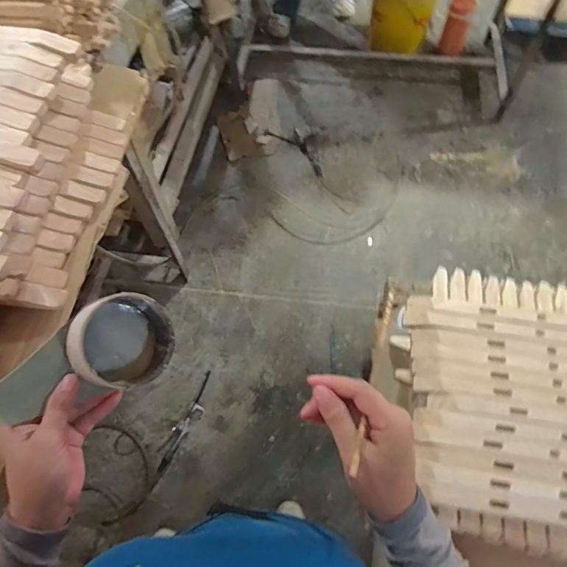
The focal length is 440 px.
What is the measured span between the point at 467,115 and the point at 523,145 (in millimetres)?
268

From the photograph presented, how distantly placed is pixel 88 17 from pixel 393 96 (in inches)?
57.63

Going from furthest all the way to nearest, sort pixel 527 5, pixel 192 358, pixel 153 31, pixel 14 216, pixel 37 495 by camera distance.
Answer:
pixel 527 5, pixel 192 358, pixel 153 31, pixel 14 216, pixel 37 495

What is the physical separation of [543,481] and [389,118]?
1605 mm

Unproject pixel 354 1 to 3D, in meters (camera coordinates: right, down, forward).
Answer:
(0.369, -1.465, 2.272)

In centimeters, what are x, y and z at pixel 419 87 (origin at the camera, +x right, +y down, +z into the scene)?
(63.0, -90.6, 203.1)

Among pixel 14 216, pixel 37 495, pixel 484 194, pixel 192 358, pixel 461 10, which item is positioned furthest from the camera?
pixel 461 10

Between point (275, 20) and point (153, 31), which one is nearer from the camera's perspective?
point (153, 31)

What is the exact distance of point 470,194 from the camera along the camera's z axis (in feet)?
5.809

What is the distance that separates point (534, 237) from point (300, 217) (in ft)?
2.902

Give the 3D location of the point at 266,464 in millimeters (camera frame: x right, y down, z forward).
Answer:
(-50, 551, 1335)

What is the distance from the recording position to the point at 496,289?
1.044 m

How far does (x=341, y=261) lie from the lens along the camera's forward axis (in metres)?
1.672

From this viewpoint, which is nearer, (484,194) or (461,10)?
(484,194)

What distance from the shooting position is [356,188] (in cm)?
174.9

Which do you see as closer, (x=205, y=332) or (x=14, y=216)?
(x=14, y=216)

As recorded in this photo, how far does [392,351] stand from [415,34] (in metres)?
1.586

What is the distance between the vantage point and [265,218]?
1.737 metres

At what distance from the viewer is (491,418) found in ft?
2.828

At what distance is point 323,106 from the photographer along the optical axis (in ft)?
6.580

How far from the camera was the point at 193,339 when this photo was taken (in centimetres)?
150.9

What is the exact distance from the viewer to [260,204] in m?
1.762

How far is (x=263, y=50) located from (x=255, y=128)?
1.461ft
